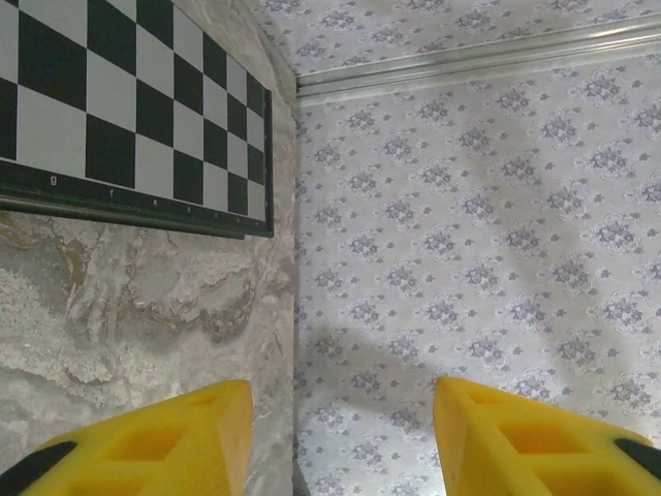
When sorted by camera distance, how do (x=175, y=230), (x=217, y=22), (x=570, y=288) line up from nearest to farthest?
(x=175, y=230) < (x=217, y=22) < (x=570, y=288)

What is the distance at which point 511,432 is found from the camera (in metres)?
0.070

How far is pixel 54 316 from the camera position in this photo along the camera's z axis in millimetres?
260

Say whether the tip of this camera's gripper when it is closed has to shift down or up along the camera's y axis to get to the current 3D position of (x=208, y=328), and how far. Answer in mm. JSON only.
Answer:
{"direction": "down", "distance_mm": 48}

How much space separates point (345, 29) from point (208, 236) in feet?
1.340

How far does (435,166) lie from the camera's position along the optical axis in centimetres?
69.7

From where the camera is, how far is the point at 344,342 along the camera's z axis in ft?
2.317

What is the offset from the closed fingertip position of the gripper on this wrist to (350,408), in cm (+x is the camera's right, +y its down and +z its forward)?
(2.4, 23.8, 59.6)

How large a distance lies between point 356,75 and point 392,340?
472mm

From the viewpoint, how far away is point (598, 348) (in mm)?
598

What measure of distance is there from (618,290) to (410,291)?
12.13 inches

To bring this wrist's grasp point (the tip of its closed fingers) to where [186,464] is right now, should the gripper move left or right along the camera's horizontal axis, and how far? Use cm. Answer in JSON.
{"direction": "left", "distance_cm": 2.3}

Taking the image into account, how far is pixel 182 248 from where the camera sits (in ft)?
1.270

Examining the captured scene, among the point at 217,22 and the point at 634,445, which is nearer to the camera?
the point at 634,445

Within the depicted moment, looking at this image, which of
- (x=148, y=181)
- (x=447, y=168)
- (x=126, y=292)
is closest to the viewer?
(x=148, y=181)

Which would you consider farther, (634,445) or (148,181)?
(148,181)

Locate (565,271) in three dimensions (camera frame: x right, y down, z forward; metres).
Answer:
(0.355, 0.035, 0.622)

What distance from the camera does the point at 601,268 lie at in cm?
60.8

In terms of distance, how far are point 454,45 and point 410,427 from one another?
0.631m

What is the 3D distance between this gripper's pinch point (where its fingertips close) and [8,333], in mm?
238

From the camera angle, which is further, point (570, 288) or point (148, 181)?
point (570, 288)

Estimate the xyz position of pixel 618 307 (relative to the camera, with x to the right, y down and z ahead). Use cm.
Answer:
(42.1, 8.7, 59.7)

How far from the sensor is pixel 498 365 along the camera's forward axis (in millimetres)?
633

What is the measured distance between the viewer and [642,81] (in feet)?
2.027

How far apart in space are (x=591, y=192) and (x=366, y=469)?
0.573 metres

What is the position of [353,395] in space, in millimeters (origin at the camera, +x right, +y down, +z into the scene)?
(31, 250, 690)

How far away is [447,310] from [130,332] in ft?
1.607
